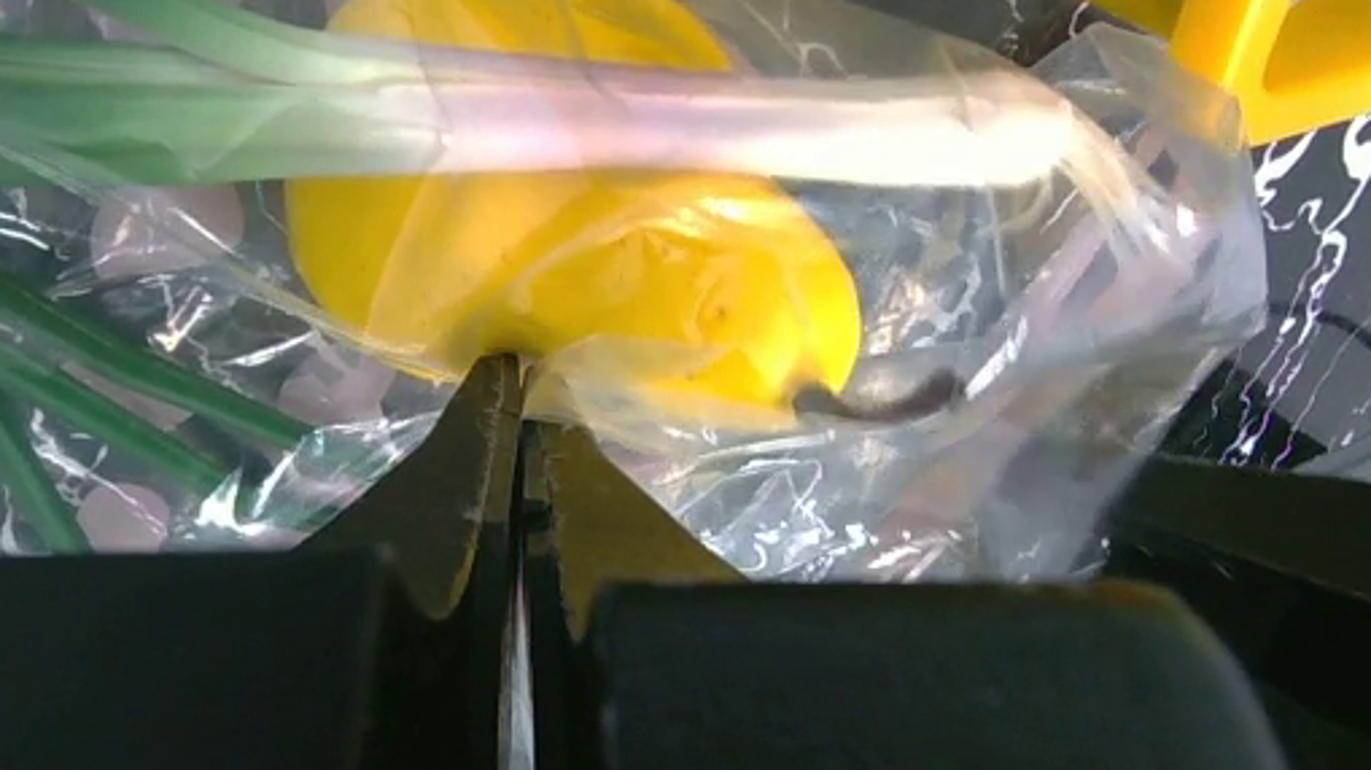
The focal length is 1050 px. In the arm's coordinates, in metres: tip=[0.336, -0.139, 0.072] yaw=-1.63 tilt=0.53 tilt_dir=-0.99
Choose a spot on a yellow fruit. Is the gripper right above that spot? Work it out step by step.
Yellow fruit: at (690, 286)
Spot straight below the gripper: (391, 196)
Gap right in the picture ≈ 0.015 m
Gap up in the picture ≈ 0.024 m, after correcting for the viewing angle (in raw pixels, the point is below the landing spot)
Picture right, in the arm's axes = (cos(yaw), sin(yaw)) = (cos(-1.63), sin(-1.63)) = (-0.059, -0.998)
Picture up, in the arm's axes = (-sin(yaw), cos(yaw)) = (0.998, -0.059)
Move = gap right * picture right + gap up * picture up = 0.015 * (-0.059, -0.998) + 0.024 * (0.998, -0.059) = (0.023, -0.016) m
Target = tip + move = (0.336, -0.139) + (0.023, -0.016) = (0.359, -0.155) m
Length of the move = sqrt(0.023^2 + (-0.016)^2) = 0.028 m
Lined up (within 0.02 m)? 0.028 >= 0.02, so no
